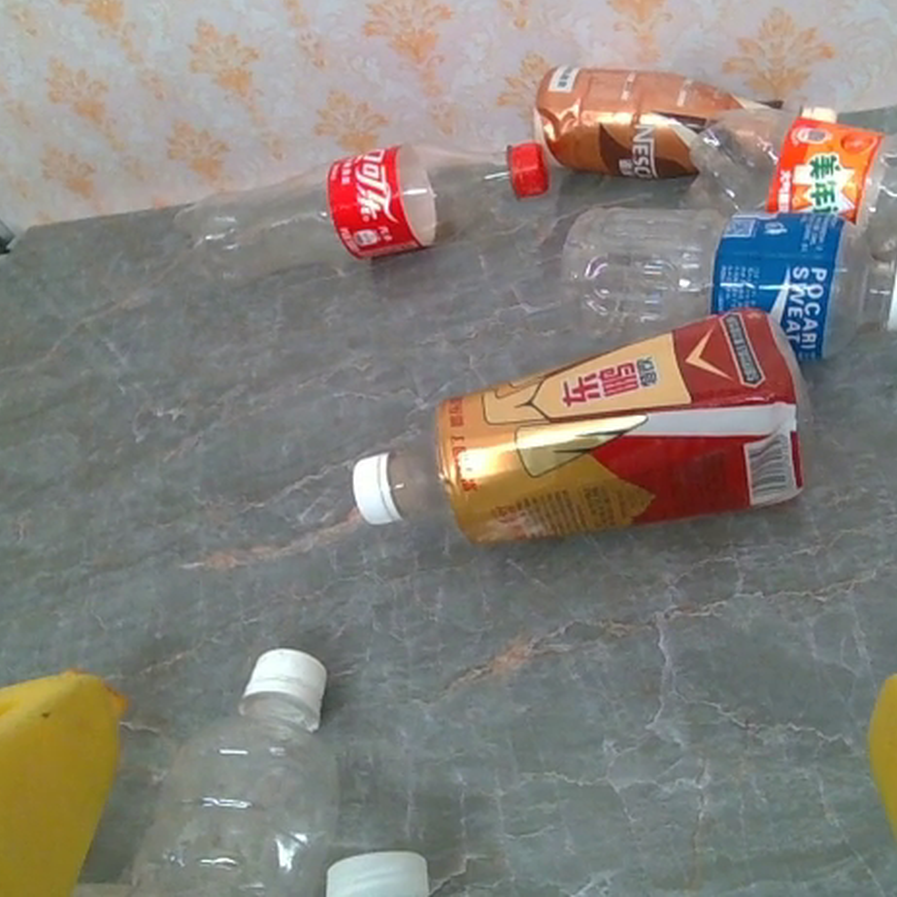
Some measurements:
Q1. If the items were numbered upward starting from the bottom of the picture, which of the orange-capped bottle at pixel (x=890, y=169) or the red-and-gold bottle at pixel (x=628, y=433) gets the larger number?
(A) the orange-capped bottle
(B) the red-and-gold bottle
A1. A

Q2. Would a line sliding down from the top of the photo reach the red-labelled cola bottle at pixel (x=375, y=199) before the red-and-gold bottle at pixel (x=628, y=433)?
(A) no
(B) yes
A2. B

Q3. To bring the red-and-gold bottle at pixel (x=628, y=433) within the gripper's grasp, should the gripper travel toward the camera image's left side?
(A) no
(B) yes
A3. A

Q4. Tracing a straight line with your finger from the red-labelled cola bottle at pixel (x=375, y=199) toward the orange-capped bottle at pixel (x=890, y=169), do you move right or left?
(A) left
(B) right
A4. B

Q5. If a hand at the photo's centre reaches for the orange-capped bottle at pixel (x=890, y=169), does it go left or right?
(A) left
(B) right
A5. B

